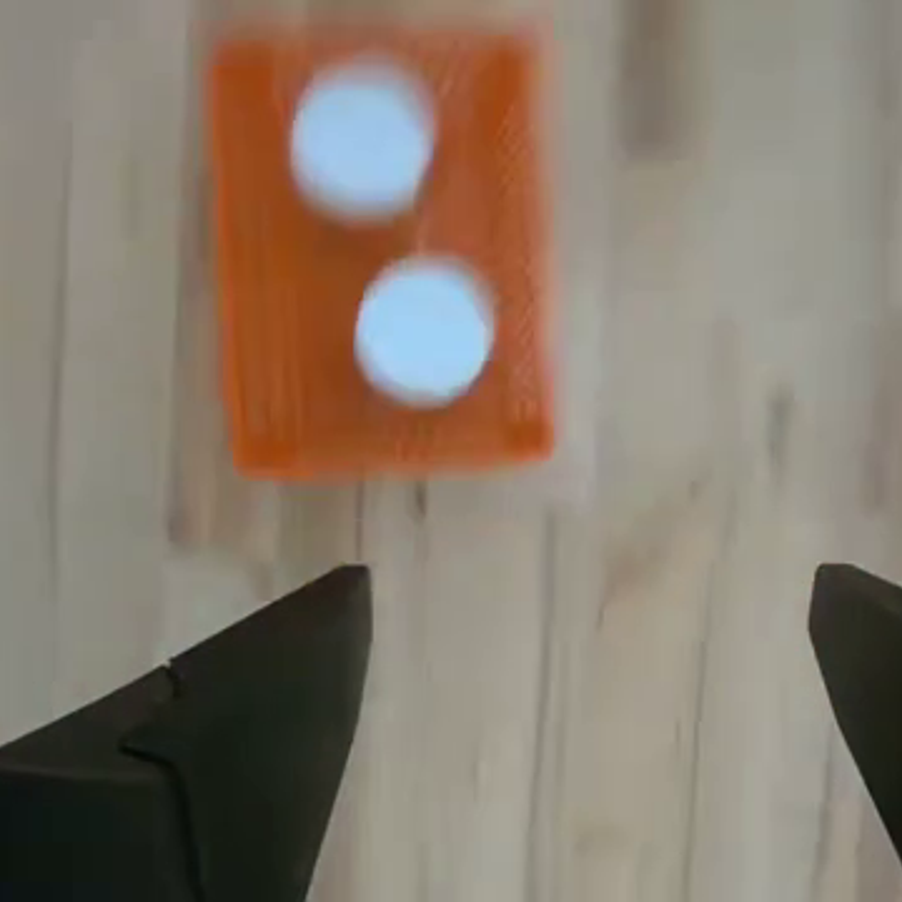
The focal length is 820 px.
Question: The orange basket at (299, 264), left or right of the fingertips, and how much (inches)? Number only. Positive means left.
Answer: 3.5

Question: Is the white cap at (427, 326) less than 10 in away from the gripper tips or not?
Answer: Yes.

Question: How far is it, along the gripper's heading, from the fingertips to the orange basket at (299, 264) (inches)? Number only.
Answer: 7.9

